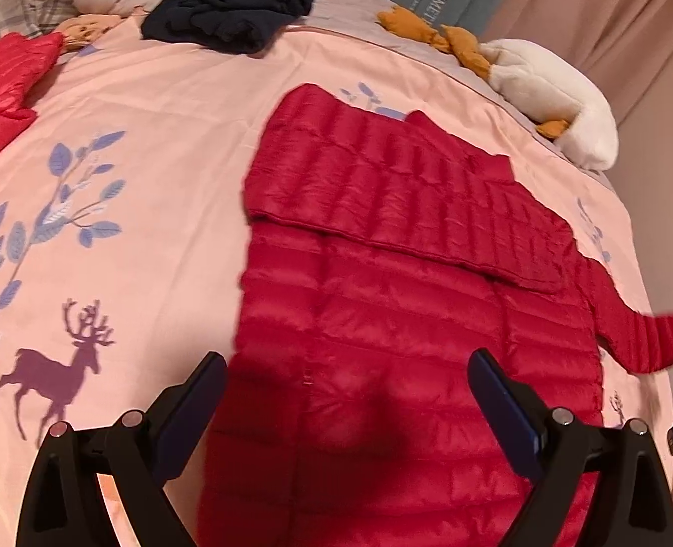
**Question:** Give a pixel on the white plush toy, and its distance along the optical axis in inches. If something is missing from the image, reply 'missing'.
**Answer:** [552, 93], 20.5 in

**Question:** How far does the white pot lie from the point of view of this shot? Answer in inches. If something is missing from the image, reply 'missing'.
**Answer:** missing

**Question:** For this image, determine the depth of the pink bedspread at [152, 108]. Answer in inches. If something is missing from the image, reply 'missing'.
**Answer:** 11.1 in

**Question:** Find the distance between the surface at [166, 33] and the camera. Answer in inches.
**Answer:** 14.1 in

